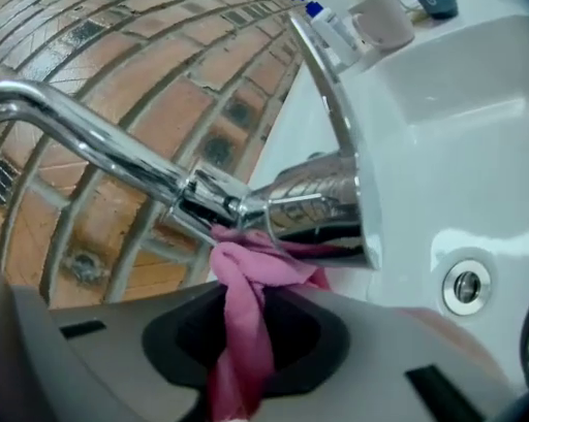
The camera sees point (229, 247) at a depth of 10 centimetres.
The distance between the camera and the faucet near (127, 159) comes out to 5 centimetres.
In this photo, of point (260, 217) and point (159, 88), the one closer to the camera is point (260, 217).
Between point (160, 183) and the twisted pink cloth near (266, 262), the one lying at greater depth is the twisted pink cloth near (266, 262).
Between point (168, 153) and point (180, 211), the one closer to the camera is point (180, 211).
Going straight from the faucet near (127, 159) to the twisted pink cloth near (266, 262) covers 9 centimetres.
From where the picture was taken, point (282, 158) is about 18 centimetres away.
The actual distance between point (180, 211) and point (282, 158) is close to 14 centimetres.
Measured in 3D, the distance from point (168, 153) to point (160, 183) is 9 centimetres.
